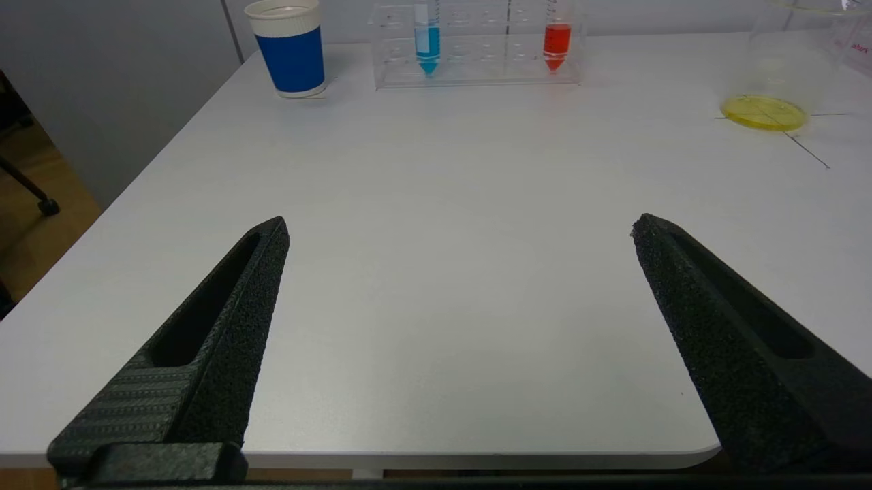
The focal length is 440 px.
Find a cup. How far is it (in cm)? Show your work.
Position in the image: (289, 45)
Opposite edges: (260, 50), (321, 45)
Size in pixels = √((321 - 260)² + (50 - 45)²) = 61 px
Actual size ≈ 6.7 cm
Depth = focal length · actual size / size in pixels = 440 · 6.7 / 61 = 48.3 cm
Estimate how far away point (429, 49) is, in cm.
50.1
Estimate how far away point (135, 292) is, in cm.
29.8
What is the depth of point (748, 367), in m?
0.076
